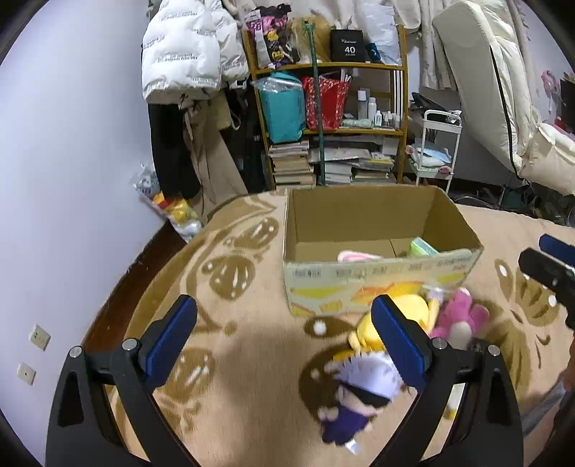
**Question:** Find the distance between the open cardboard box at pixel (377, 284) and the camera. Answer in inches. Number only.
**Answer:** 9

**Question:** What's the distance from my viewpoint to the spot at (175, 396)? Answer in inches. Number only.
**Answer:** 8

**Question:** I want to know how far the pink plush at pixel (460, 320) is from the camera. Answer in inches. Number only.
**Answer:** 7

